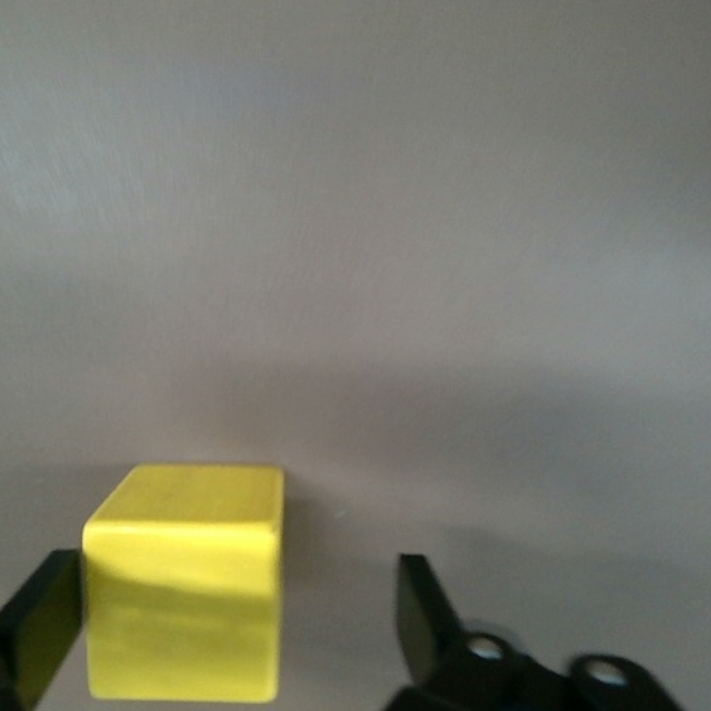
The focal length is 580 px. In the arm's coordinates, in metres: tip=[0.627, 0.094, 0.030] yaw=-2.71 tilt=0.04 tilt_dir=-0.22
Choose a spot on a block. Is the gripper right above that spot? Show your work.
Block: at (187, 599)
Spot straight below the gripper: (244, 572)
Offset right in the image: about -0.012 m
Offset up in the image: about 0.002 m
Image right, in the arm's axes = (cos(yaw), sin(yaw)) = (cos(-2.71), sin(-2.71)) = (-0.908, -0.418)
Image up, in the arm's axes = (-sin(yaw), cos(yaw)) = (0.418, -0.908)
Move = offset right * image right + offset up * image up = -0.012 * (-0.908, -0.418) + 0.002 * (0.418, -0.908) = (0.012, 0.003) m
New position = tip + move = (0.627, 0.094) + (0.012, 0.003) = (0.639, 0.097) m
Length of the move = sqrt(0.012^2 + 0.003^2) = 0.012 m
Lined up (within 0.02 m)? 0.012 < 0.02, so yes
